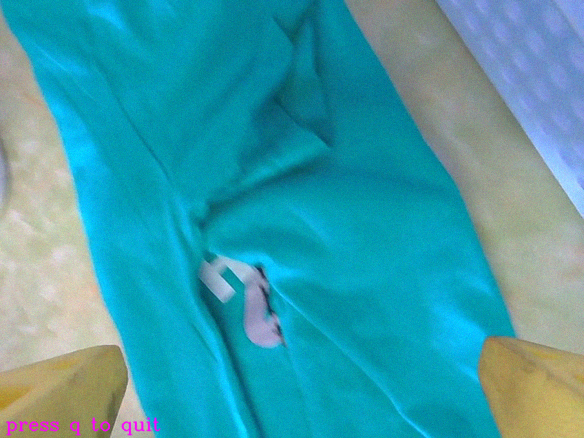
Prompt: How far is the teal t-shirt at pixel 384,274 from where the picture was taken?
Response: Approx. 18.7cm.

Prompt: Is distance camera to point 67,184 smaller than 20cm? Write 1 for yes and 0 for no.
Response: 0

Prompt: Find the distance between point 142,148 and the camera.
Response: Approx. 21.0cm.

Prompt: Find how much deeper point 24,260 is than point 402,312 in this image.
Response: Approx. 5.8cm.

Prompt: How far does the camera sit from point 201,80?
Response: Approx. 20.7cm.

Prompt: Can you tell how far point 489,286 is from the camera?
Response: Approx. 17.5cm.

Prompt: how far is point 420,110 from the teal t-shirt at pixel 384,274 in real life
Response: Approx. 8.8cm.

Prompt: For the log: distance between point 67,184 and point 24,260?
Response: Approx. 6.2cm.

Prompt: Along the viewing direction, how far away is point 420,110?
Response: Approx. 18.6cm.

